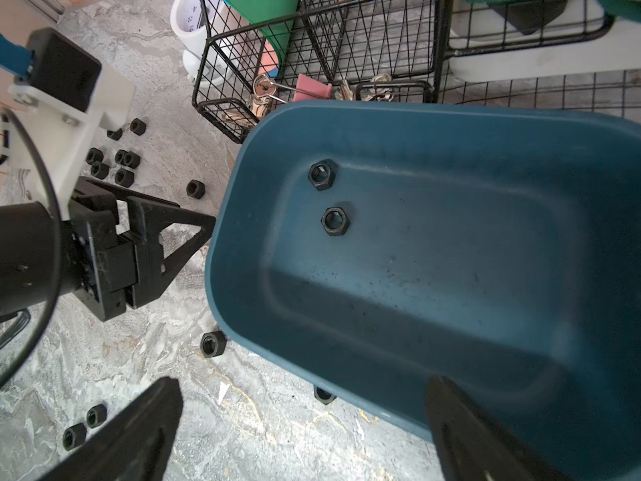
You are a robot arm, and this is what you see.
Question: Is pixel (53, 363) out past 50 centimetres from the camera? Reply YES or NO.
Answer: NO

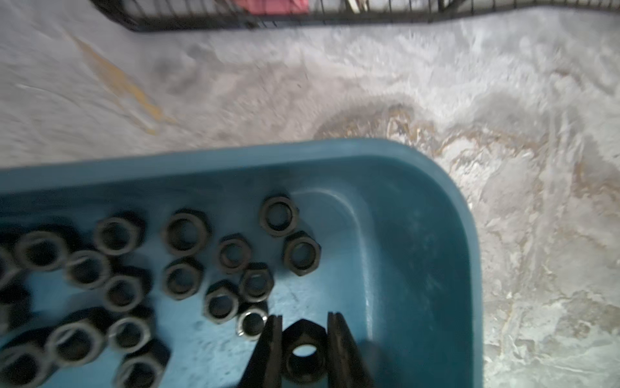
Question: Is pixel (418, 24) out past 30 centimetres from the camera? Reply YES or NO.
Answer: NO

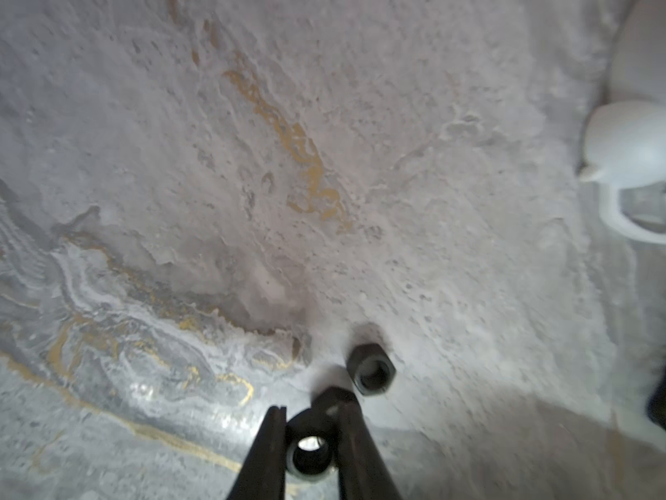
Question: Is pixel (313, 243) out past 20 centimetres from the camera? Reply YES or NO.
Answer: NO

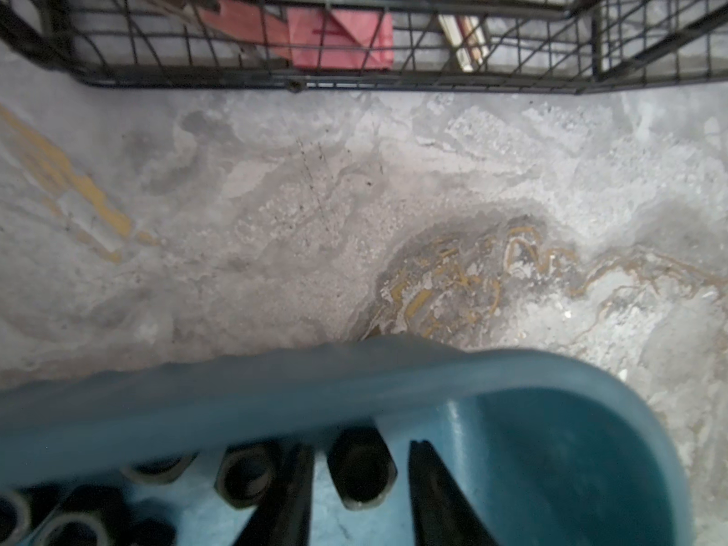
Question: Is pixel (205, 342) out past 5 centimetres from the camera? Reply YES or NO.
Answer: YES

